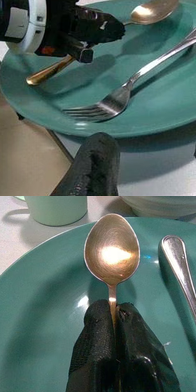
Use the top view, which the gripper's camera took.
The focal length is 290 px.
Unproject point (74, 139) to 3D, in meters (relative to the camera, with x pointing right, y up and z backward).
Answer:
(-0.019, -0.034, -0.240)

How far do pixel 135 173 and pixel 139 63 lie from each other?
133mm

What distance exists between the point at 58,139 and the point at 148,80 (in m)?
0.10

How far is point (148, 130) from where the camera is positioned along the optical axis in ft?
0.64

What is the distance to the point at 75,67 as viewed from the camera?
0.32m

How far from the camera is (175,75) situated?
0.28 m

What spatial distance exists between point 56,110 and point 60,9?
85 mm

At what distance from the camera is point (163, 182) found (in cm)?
19.8

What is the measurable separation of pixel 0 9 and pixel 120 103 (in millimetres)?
115

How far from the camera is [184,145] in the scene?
21.7 centimetres

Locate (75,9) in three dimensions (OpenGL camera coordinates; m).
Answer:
(-0.019, 0.076, -0.264)

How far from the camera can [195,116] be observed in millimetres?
196

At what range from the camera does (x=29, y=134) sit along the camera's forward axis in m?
1.21

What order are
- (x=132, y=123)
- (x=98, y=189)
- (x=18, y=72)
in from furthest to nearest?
1. (x=18, y=72)
2. (x=132, y=123)
3. (x=98, y=189)

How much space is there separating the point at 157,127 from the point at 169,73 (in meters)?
0.10

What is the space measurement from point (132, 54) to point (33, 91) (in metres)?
0.11

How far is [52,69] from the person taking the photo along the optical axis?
0.30 meters

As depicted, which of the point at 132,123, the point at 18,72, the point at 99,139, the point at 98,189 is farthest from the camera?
the point at 18,72

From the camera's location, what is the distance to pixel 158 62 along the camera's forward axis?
281 mm

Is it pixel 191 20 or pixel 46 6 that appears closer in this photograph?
pixel 46 6

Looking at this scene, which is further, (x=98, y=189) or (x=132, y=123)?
(x=132, y=123)

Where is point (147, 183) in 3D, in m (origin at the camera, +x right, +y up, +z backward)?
(0.034, -0.060, -0.199)

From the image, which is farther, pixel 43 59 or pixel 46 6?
pixel 43 59
